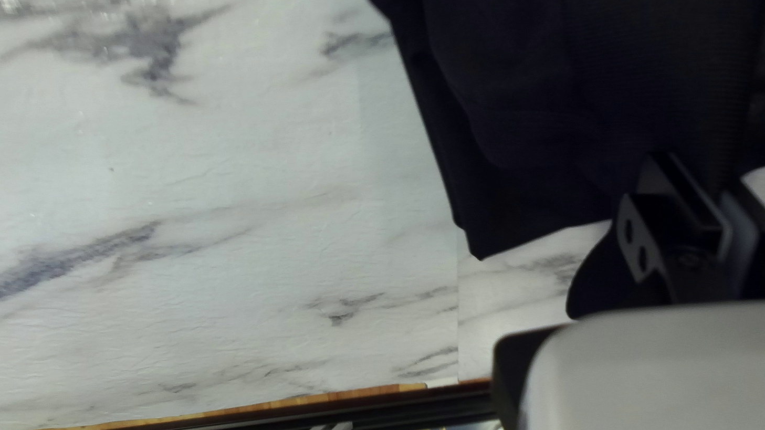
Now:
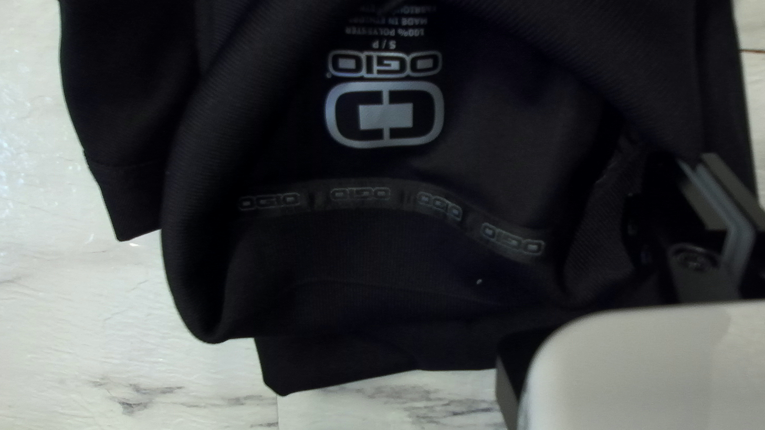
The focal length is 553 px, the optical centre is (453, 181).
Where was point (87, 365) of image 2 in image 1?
[302, 292]
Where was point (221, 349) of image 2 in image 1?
[415, 257]
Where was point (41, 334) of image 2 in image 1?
[264, 274]
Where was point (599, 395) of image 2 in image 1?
on the gripper
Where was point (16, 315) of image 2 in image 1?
[243, 263]
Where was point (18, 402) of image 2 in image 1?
[239, 337]
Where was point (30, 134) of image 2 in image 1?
[266, 107]
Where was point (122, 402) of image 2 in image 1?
[330, 317]
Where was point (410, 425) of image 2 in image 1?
[555, 285]
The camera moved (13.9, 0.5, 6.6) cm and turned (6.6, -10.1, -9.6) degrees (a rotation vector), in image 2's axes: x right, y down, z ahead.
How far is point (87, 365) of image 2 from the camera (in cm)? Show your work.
In image 1: (302, 292)
Lens distortion: small
Corrected for the turn = (302, 292) rotated by (-6.6, 10.1, 9.6) degrees = (379, 336)
Shift in x = 379 - 87 = 292 px
Pixels from centre = 379 - 453 = -74 px
Depth = (focal length * move right - pixels from centre * move ahead) / shift = (553 * 13.9 - (-74) * 6.6) / 292 = (7686.7 - (-488.4)) / 292 = 8175.1 / 292 = 28.0 cm
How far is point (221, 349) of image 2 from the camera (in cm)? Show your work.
In image 1: (415, 257)
Lens distortion: small
Corrected for the turn = (415, 257) rotated by (-6.6, 10.1, 9.6) degrees = (495, 324)
Shift in x = 495 - 221 = 274 px
Pixels from centre = 495 - 453 = 42 px
Depth = (focal length * move right - pixels from centre * move ahead) / shift = (553 * 13.9 - 42 * 6.6) / 274 = (7686.7 - 277.2) / 274 = 7409.5 / 274 = 27.0 cm
